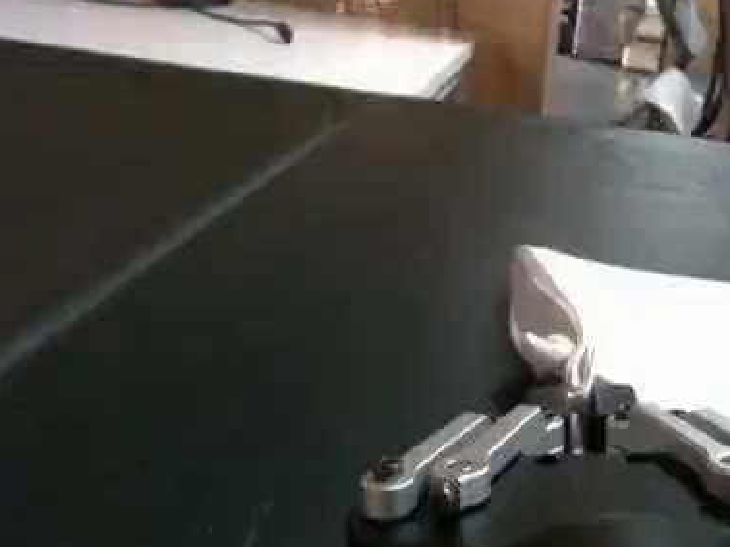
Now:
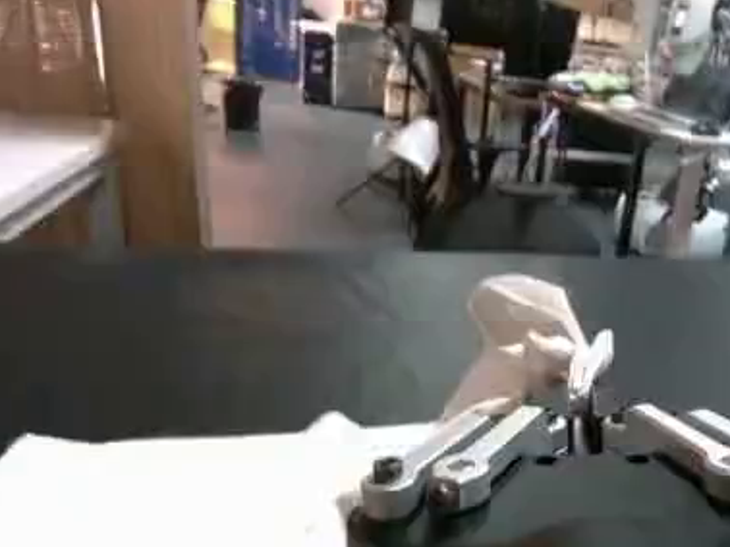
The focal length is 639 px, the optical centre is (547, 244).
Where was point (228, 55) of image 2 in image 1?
hidden
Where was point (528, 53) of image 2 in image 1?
out of view
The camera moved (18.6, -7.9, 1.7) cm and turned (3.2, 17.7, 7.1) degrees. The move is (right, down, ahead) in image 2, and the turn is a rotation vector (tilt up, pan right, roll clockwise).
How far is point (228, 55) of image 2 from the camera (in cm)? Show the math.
Same point in image 1: hidden, so can't triangulate
Depth ≈ 561.4 cm
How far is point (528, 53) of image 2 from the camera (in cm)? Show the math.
Same point in image 1: out of view, so can't triangulate
Depth ≈ 249.6 cm
